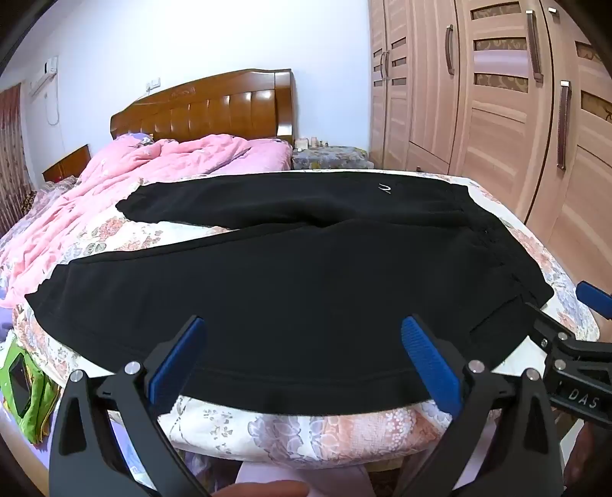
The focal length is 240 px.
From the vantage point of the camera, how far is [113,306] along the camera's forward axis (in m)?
0.244

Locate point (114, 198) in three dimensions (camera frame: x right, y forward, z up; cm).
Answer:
(-74.9, 68.7, 21.1)

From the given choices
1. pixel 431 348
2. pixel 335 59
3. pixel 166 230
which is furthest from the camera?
pixel 335 59

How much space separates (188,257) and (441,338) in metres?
0.337

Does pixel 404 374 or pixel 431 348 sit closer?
pixel 431 348

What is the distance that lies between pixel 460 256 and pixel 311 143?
1.723 m

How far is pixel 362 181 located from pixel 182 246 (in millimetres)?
373

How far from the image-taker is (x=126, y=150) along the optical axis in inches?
47.40

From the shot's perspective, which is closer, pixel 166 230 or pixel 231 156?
pixel 166 230

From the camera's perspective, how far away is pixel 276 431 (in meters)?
0.152

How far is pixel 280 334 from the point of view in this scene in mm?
221

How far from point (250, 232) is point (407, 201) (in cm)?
28.5

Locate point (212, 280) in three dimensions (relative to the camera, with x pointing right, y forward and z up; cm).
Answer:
(-11.6, 28.0, -3.5)

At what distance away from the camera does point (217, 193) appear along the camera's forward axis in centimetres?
47.5

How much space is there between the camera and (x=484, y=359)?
0.163 meters

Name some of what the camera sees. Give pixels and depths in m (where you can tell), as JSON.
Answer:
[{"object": "wardrobe", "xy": [497, 115]}, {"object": "pink quilt", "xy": [115, 184], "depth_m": 0.838}, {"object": "bed", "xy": [344, 424], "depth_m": 0.155}]

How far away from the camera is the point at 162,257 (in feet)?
1.053

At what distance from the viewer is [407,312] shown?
22.4cm
